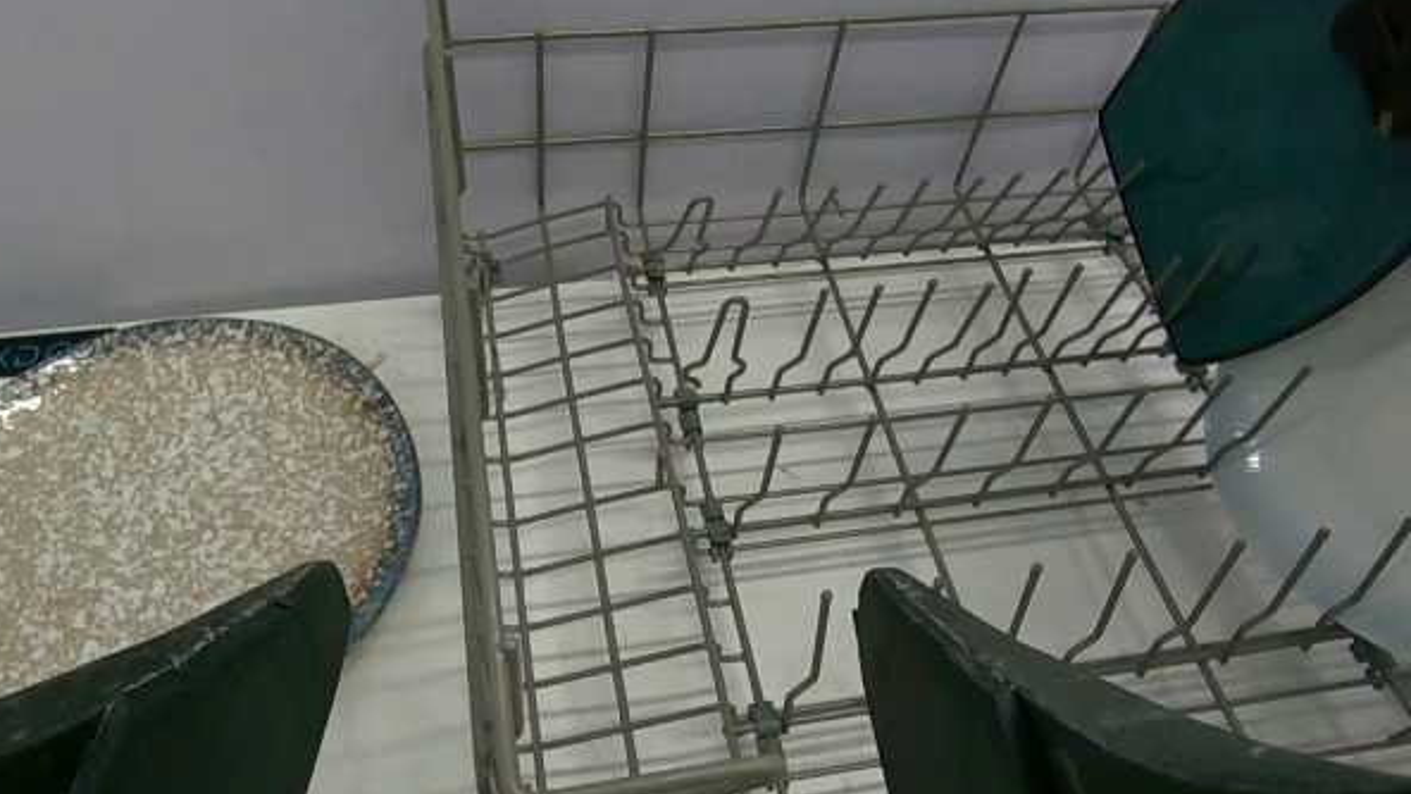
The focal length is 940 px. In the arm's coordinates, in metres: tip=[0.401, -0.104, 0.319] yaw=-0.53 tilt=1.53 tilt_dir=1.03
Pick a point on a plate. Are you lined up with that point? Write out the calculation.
Plate: at (1328, 466)
Going straight down, the gripper lands at: (585, 783)
Error right in the image ≈ 0.347 m
Error up in the image ≈ 0.194 m
Image right, in the arm's axes = (cos(yaw), sin(yaw)) = (cos(-0.53), sin(-0.53)) = (0.863, -0.506)
Image up, in the arm's axes = (-sin(yaw), cos(yaw)) = (0.506, 0.863)
Move = error right × image right + error up × image up = 0.347 × (0.863, -0.506) + 0.194 × (0.506, 0.863) = (0.398, -0.008) m
Target = tip + move = (0.401, -0.104) + (0.398, -0.008) = (0.799, -0.112) m
Length of the move = √(0.398² + (-0.008)²) = 0.398 m
Lined up (within 0.02 m)? 0.398 ≥ 0.02, so no
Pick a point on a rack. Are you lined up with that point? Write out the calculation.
Rack: at (740, 399)
Going straight down, the gripper lands at: (585, 783)
Error right in the image ≈ 0.086 m
Error up in the image ≈ 0.301 m
Image right, in the arm's axes = (cos(yaw), sin(yaw)) = (cos(-0.53), sin(-0.53)) = (0.863, -0.506)
Image up, in the arm's axes = (-sin(yaw), cos(yaw)) = (0.506, 0.863)
Move = error right × image right + error up × image up = 0.086 × (0.863, -0.506) + 0.301 × (0.506, 0.863) = (0.227, 0.216) m
Target = tip + move = (0.401, -0.104) + (0.227, 0.216) = (0.628, 0.112) m
Length of the move = √(0.227² + 0.216²) = 0.313 m
Lined up (within 0.02 m)? 0.313 ≥ 0.02, so no
